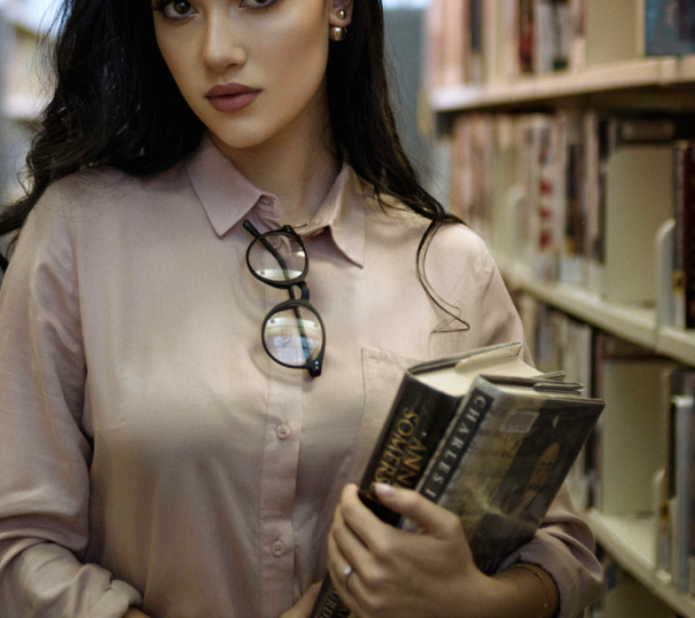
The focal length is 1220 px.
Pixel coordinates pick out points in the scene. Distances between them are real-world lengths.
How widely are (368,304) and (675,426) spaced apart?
2.14ft

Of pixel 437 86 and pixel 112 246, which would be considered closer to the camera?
pixel 112 246

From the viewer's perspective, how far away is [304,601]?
1117 mm

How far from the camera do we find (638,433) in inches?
81.4

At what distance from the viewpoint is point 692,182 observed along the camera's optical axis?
1.64 metres

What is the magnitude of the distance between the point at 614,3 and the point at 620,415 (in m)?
0.68

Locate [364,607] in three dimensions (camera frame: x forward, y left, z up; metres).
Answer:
(1.02, -0.01, -0.25)

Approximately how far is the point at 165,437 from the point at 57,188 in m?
0.28

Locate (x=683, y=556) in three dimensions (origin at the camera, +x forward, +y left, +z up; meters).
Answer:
(1.65, -0.44, -0.32)

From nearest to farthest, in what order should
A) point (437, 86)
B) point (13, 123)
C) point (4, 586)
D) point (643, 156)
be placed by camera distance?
point (4, 586), point (643, 156), point (437, 86), point (13, 123)

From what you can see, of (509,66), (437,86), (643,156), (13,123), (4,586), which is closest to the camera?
(4,586)

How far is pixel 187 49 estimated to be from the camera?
3.74 ft

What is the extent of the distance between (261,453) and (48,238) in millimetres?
289

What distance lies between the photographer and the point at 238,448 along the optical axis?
3.70 ft

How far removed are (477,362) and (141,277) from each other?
0.34 m

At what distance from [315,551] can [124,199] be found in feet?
1.27

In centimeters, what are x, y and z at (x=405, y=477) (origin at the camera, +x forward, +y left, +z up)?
(101, -5, -14)

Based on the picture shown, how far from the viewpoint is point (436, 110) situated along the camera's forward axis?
3.64 meters

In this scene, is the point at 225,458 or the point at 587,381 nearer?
the point at 225,458

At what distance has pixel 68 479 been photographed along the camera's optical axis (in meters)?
1.13

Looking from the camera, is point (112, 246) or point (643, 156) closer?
point (112, 246)

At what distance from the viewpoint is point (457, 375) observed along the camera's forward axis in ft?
3.27

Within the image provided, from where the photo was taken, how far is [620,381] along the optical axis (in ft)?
6.76
